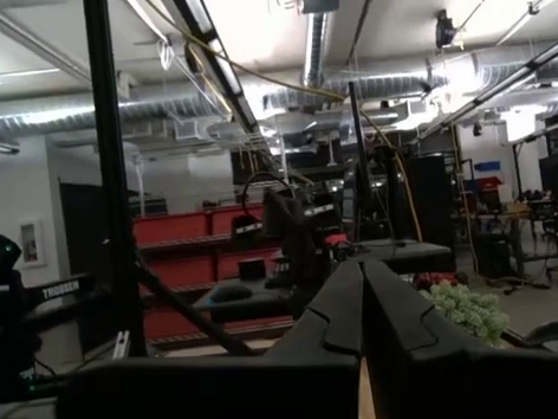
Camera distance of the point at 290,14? 3.50 m
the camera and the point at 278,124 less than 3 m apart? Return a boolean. False
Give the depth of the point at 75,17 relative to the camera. 3.45 m
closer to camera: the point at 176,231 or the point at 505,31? The point at 176,231
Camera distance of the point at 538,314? 3.04 m
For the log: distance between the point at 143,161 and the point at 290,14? 2.55 m
